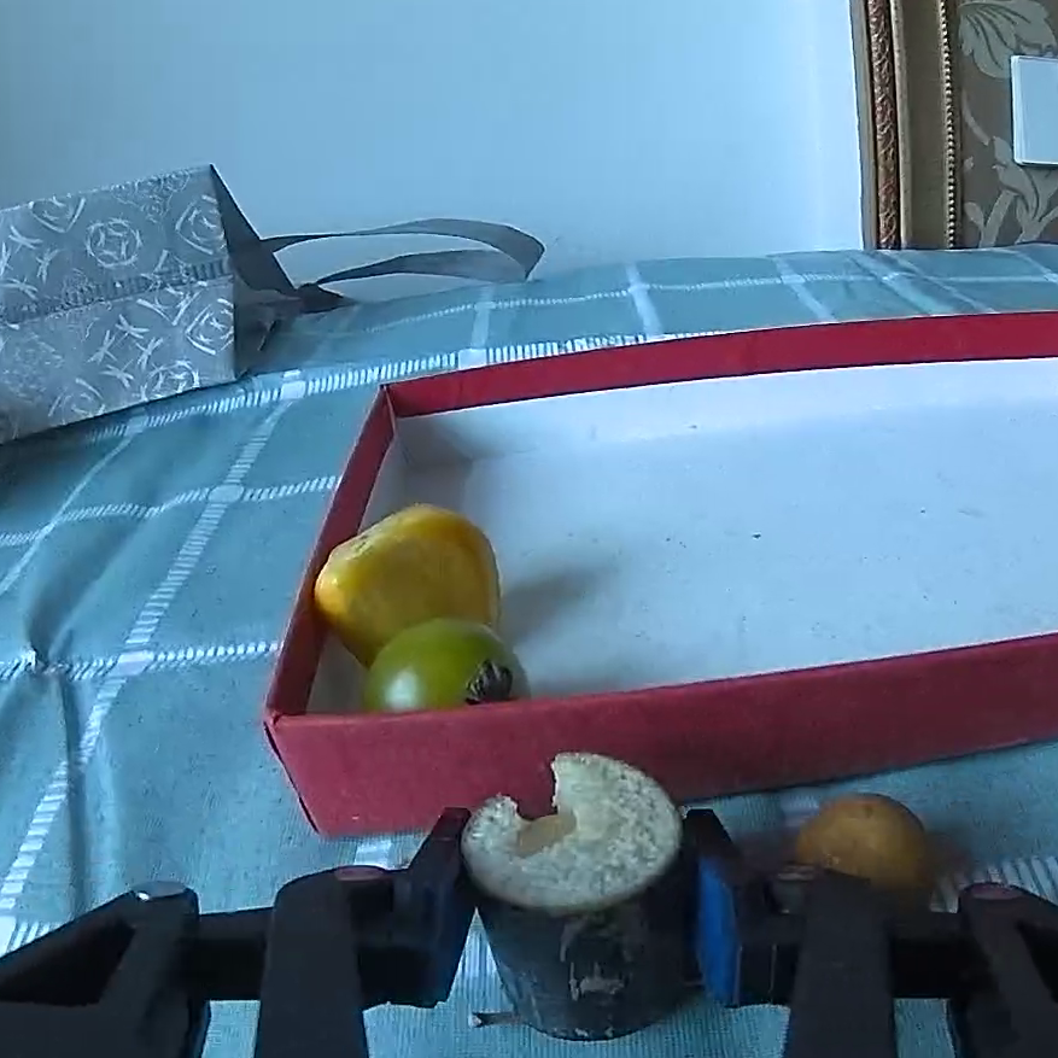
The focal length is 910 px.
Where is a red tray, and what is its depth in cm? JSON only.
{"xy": [708, 735], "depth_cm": 16.7}
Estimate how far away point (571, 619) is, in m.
0.24
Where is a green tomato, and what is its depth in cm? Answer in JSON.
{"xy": [443, 662], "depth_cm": 17.5}
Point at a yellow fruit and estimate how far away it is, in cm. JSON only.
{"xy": [414, 571], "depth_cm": 20.4}
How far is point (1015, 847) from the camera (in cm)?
16.2
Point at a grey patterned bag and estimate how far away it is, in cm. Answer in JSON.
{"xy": [45, 293], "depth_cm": 40.1}
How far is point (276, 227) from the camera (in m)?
0.67
